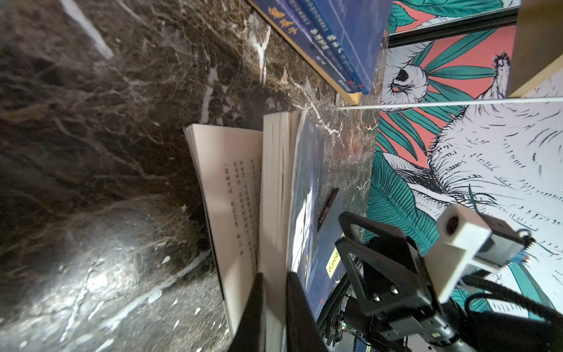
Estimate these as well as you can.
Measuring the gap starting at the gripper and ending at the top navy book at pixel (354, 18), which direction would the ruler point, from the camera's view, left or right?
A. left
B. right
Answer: B.
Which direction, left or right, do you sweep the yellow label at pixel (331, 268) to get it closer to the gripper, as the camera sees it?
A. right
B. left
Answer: B.
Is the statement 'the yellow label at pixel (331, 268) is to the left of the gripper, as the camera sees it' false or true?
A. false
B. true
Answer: A.
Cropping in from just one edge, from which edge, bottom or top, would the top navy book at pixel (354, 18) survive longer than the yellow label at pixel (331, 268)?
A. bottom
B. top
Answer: A.
